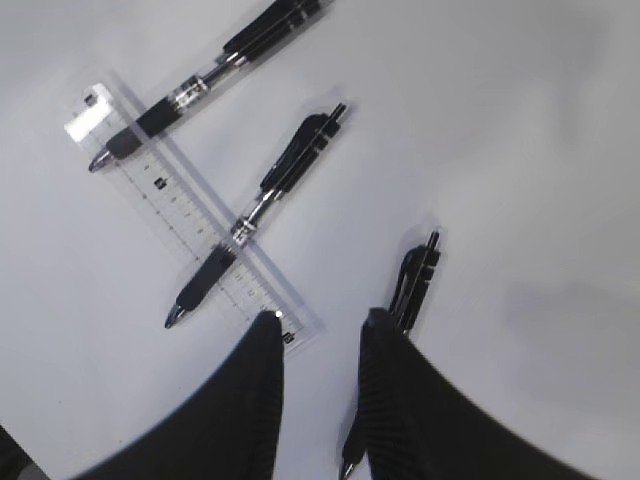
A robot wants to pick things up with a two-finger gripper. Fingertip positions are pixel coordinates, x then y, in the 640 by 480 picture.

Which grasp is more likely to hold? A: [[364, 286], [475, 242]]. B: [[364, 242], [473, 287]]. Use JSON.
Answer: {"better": "B", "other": "slips"}

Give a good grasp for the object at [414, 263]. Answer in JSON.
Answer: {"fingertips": [[379, 265], [450, 288]]}

